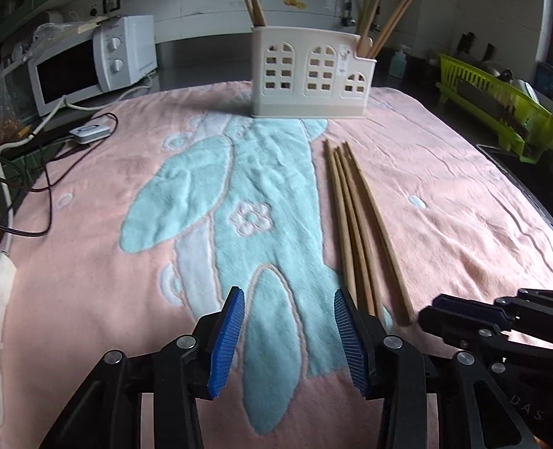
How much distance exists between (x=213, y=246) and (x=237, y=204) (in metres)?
0.052

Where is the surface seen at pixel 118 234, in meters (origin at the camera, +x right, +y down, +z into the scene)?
(-0.141, 0.008, 0.195)

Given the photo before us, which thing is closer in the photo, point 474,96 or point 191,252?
point 191,252

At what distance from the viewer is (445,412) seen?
4.9 cm

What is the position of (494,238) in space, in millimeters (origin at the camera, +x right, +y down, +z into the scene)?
(240, 14, 205)

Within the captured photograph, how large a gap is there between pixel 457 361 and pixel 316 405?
0.088 metres

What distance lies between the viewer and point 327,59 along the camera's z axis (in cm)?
30.9

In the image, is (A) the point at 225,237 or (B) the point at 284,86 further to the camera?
(B) the point at 284,86

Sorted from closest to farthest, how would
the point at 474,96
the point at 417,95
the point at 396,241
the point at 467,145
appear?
the point at 396,241
the point at 467,145
the point at 474,96
the point at 417,95

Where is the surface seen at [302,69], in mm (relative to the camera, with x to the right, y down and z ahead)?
(35, -224, 319)

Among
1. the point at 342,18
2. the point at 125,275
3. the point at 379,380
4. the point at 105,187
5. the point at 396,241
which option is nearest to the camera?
the point at 379,380

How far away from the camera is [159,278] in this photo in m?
0.170

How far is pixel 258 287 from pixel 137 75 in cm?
84.7

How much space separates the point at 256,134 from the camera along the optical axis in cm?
32.3

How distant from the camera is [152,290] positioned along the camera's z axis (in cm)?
16.1

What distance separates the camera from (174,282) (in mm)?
169

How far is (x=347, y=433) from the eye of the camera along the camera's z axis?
3.96 inches

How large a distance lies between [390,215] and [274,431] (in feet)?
0.668

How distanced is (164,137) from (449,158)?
1.397 feet

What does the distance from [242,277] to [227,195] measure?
0.091m

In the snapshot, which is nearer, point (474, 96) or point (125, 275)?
point (125, 275)

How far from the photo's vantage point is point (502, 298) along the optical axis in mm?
109

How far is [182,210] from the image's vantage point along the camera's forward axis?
21.9 centimetres
